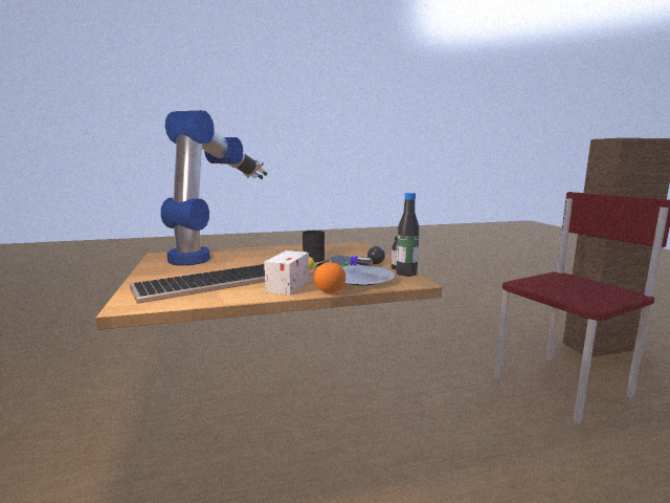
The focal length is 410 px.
Point (355,490) to the bottle located at (407,239), how far? Roughly is fine. Reply in plain English. -> Going straight from point (355,490) to the bottle located at (407,239) covers 3 ft.
Would you say the mug located at (314,244) is behind point (286,258), depth-wise, from the camera's view? -> Yes.
How far would I have to move to get from the plate located at (366,275) to point (386,315) in a straight line? Roughly is fine. Reply in plain English. -> Measured point to point, the plate located at (366,275) and point (386,315) are 5 ft apart.
Pick the farther one: the box located at (286,272) or the plate located at (366,275). Reply in plain English. -> Of the box located at (286,272) and the plate located at (366,275), the one sitting further away is the plate.
Looking at this photo, what's the depth of point (621,178)? Roughly is fine. Reply in plain English. -> The camera is separated from point (621,178) by 6 ft.
Now find how far the box located at (286,272) is from the mug located at (314,244). Roughly is fine. Reply in plain English. -> distance from the mug located at (314,244) to the box located at (286,272) is roughly 1 ft
